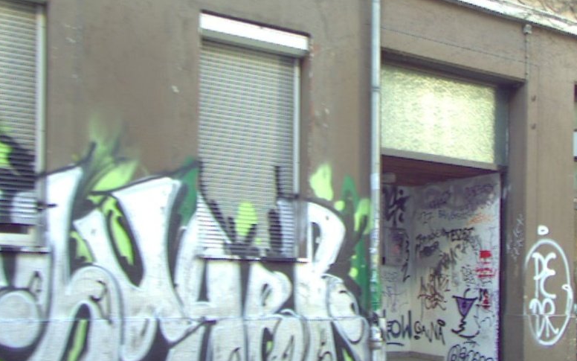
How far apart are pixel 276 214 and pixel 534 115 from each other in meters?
3.73

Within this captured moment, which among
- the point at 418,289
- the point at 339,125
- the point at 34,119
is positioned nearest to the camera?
the point at 34,119

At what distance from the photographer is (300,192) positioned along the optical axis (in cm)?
706

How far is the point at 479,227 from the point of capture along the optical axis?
9.10 m

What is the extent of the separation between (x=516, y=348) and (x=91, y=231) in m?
5.22

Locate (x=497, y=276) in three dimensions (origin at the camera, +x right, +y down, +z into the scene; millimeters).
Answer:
(2510, 1123, 8921)

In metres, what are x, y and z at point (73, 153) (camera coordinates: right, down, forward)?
(-1.71, -0.20, 5.80)

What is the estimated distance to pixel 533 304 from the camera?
8692 mm

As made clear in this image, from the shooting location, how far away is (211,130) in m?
6.76

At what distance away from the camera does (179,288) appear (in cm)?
616

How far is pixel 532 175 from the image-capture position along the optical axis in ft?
29.1

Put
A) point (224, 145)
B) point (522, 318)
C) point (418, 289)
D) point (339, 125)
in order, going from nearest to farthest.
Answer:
point (224, 145) → point (339, 125) → point (522, 318) → point (418, 289)

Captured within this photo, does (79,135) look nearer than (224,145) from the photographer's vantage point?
Yes

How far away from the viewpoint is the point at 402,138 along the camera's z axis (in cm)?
810

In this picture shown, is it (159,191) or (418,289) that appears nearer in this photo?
(159,191)

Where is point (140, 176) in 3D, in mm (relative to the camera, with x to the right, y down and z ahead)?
(-1242, -29, 6103)

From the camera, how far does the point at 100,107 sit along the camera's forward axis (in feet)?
19.5

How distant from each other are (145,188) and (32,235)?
0.98 metres

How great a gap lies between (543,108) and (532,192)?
3.35 ft

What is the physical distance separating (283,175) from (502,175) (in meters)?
3.14

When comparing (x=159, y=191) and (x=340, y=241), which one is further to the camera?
(x=340, y=241)

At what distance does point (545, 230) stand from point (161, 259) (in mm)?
4966

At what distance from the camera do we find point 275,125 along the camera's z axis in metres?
7.10
